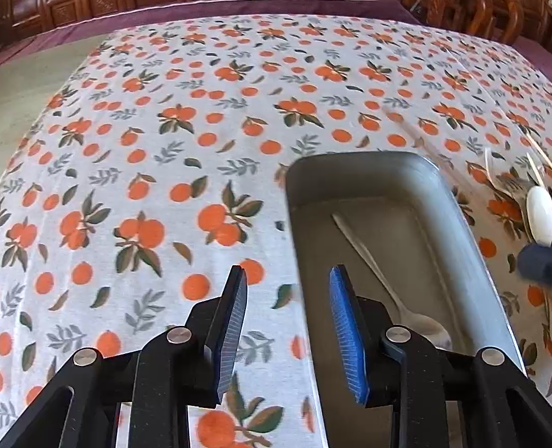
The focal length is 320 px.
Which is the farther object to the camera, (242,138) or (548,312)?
(242,138)

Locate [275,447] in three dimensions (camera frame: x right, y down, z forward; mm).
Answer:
(-2, 139, 162)

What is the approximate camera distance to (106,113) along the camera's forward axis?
1.164 feet

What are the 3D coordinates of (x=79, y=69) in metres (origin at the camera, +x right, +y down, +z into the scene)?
(-0.358, -0.266, 0.444)

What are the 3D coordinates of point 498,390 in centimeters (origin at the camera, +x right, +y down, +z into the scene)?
(5.1, 4.1, 5.4)

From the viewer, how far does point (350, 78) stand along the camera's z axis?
39.9 cm

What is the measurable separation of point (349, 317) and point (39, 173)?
0.368 metres

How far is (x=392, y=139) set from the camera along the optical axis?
32.2 cm

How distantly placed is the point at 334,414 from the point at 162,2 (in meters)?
1.394

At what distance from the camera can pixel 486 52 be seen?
521 millimetres

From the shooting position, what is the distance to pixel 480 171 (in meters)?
0.297

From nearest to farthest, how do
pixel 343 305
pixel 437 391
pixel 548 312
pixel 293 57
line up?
pixel 437 391 → pixel 343 305 → pixel 548 312 → pixel 293 57

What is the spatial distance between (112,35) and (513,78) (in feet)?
2.769

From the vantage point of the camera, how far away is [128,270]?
23.2 centimetres

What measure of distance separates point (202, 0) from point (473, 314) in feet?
4.280

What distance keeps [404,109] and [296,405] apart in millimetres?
346

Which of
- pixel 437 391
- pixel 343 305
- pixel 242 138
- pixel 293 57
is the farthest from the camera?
pixel 293 57

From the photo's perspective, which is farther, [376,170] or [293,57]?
[293,57]

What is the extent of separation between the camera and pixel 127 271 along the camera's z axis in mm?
231

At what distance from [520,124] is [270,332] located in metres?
0.451

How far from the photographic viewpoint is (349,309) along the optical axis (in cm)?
9.7

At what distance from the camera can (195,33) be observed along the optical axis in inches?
19.79

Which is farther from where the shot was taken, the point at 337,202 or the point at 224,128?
the point at 224,128
